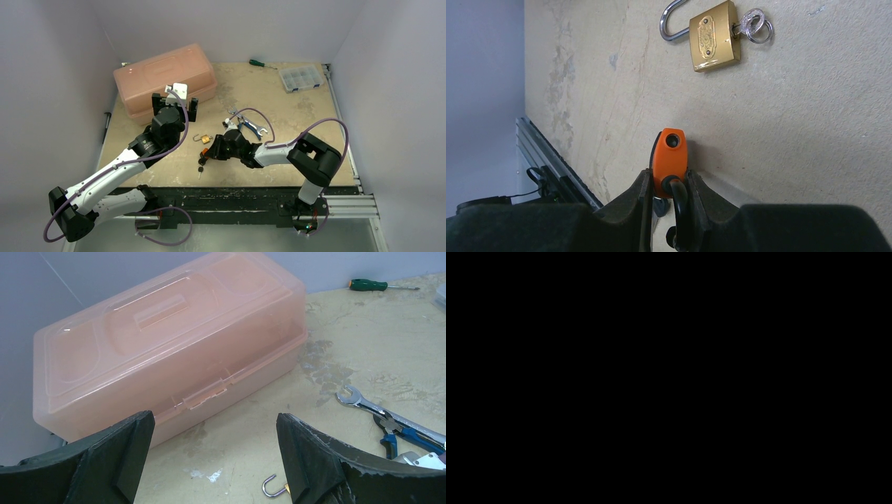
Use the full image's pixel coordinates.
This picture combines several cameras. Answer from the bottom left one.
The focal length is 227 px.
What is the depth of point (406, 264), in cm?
56.1
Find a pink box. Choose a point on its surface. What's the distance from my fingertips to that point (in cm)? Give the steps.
Where the fingertips would meet: at (214, 416), depth ≈ 14.8 cm
Pink box: at (158, 351), depth ≈ 29.3 cm
Forward = object depth − fingertip depth = 29.3 − 14.8 = 14.5 cm
Right of the fingertips ≈ -8.1 cm
Down from the fingertips ≈ -6.0 cm
Total distance = √(forward² + right² + down²) = √(14.5² + (-8.1)² + (-6.0)²) = 17.7 cm
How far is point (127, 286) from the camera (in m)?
0.597
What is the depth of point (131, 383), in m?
0.288
